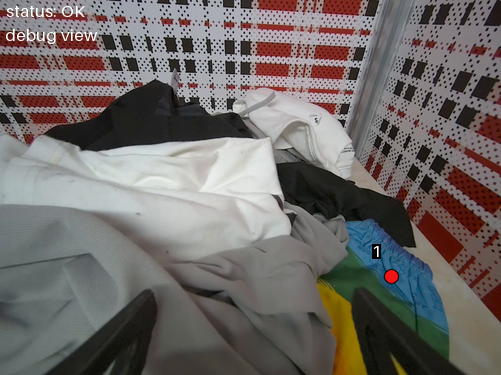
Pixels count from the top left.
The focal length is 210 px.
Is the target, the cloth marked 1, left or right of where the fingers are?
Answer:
Confirmed: right.
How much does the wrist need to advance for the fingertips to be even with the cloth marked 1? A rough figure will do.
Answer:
9 centimeters along the approach axis.
